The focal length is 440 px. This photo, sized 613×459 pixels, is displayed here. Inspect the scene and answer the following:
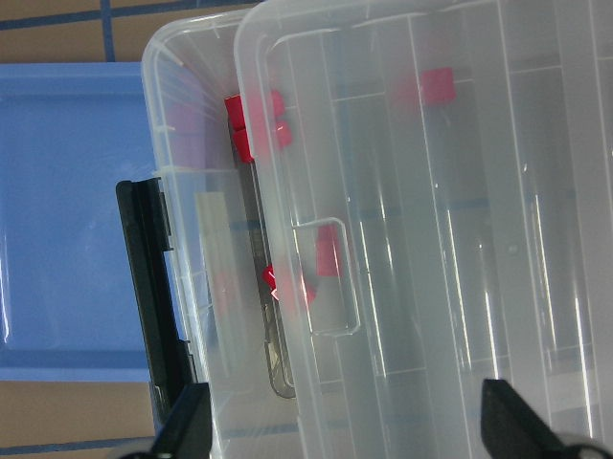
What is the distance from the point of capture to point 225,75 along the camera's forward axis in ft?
1.262

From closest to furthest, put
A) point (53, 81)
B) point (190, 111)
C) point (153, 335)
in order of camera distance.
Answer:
1. point (153, 335)
2. point (190, 111)
3. point (53, 81)

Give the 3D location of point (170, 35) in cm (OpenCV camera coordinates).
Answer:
(-9.4, -13.1, 29.9)

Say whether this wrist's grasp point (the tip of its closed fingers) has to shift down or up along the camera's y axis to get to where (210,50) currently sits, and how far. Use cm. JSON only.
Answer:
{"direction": "up", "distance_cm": 19.2}

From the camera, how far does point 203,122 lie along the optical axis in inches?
14.83

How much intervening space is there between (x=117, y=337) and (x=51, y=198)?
170 millimetres

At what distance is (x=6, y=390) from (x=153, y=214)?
36.8 centimetres

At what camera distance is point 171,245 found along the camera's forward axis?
1.005 ft

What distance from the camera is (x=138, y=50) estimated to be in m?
0.468

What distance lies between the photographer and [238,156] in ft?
1.524

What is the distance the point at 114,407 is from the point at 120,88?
356 mm

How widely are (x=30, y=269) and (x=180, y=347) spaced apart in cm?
28.4

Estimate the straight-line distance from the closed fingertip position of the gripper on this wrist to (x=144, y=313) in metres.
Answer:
0.189

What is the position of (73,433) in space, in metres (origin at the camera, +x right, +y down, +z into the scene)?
(-0.273, 0.237, 0.508)

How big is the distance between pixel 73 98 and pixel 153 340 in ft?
1.028

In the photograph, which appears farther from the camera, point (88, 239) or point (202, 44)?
point (88, 239)

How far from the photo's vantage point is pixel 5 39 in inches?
18.48

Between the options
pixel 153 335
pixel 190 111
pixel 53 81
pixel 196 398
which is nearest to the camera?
pixel 196 398

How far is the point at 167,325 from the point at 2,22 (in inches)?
15.76

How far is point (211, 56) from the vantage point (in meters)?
0.343

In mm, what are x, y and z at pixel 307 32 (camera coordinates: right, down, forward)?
(-2, -145, 326)

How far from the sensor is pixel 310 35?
334 millimetres

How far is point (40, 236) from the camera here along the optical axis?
489mm

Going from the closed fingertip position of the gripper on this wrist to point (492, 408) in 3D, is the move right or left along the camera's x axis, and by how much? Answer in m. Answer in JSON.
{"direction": "right", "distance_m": 0.044}

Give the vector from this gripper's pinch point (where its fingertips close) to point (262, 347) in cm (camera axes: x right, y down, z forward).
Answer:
(-6.4, 7.2, 32.6)

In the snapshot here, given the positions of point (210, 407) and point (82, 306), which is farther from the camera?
point (82, 306)

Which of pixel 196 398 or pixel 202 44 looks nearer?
pixel 196 398
